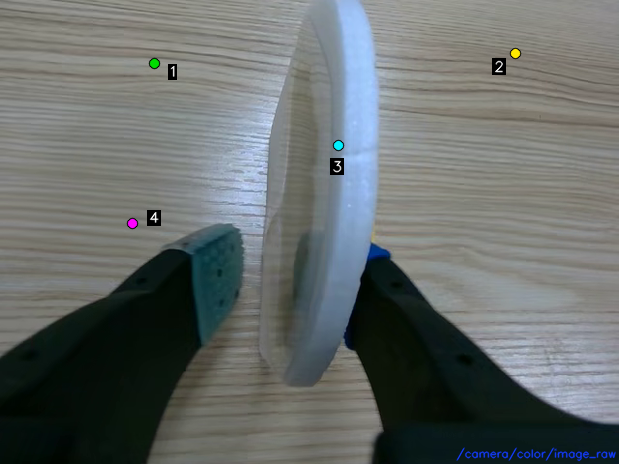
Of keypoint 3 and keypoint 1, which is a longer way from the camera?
keypoint 1
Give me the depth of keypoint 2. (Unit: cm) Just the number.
20.5
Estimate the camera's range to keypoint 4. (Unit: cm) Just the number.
15.0
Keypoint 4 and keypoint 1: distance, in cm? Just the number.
7.2
